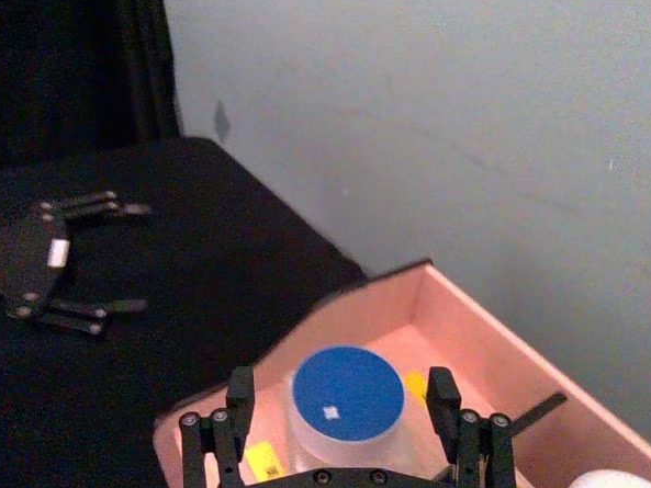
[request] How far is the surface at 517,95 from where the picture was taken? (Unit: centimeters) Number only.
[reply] 27.9
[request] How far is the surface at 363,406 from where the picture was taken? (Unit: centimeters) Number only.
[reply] 18.7
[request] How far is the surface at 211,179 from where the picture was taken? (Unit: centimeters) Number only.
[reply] 65.1
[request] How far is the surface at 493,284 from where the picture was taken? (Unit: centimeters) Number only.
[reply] 34.6
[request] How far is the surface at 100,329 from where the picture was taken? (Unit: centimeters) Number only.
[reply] 26.4
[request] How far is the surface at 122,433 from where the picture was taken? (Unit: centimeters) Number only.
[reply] 32.2
